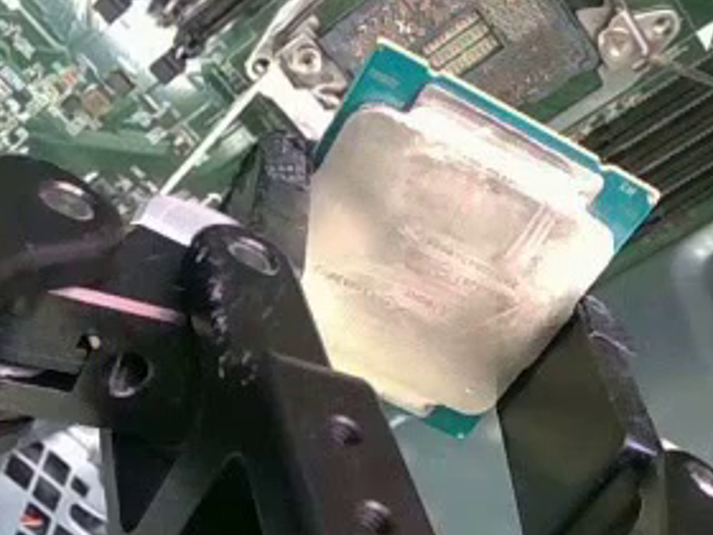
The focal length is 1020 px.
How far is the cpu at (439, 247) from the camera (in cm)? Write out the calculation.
Real span ≈ 4.2 cm
Edges: (312, 175), (566, 320)
Span in pixels = √((566 − 312)² + (320 − 175)²) = 292 px
Distance from the camera = focal length × real span / span in pixels = 1020 × 4.2 / 292 = 14.7 cm
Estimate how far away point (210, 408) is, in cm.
9.9
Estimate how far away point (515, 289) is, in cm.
14.5
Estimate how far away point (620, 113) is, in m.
0.28
